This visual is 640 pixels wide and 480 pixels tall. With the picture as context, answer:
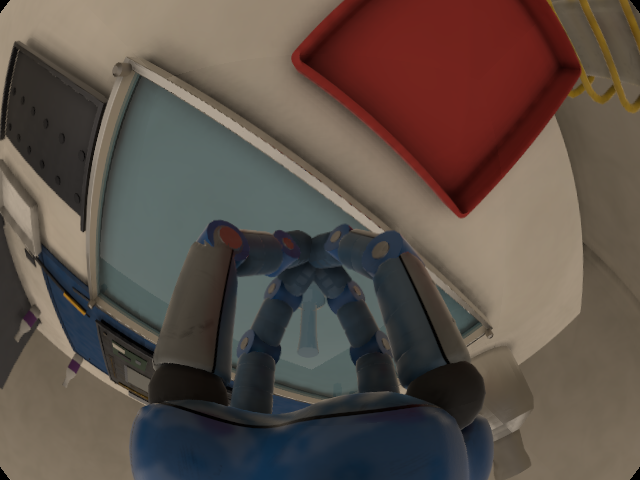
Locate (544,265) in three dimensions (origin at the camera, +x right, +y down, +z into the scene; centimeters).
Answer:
(55.1, 6.3, 39.2)

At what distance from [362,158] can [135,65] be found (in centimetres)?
30.9

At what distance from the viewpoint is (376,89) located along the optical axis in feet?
0.750

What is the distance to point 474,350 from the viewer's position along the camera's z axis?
22.42 inches

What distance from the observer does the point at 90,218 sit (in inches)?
10.37

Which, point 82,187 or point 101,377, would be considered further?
point 101,377

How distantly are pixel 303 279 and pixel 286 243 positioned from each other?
0.100 ft

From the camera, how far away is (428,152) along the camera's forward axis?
0.881 feet

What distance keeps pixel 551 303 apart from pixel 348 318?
84.6 cm

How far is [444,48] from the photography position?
0.192 metres

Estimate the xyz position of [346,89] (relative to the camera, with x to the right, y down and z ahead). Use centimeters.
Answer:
(3.0, -17.1, 23.0)

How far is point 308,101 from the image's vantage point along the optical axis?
24.1 centimetres

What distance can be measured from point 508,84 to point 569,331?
2337 millimetres

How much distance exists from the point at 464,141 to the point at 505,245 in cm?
23.6

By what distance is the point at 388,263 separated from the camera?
0.071 meters

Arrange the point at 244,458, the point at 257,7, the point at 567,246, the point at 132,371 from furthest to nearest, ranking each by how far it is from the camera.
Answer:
the point at 132,371 → the point at 567,246 → the point at 257,7 → the point at 244,458

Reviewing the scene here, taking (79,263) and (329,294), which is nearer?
(329,294)

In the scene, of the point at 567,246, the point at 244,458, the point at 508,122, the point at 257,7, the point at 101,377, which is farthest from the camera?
the point at 101,377

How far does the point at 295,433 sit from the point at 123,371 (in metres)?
1.192

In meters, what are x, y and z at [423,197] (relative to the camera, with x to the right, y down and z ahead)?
(0.145, -0.060, 0.307)

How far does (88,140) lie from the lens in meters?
0.213

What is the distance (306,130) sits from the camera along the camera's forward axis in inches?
10.22

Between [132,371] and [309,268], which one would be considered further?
[132,371]
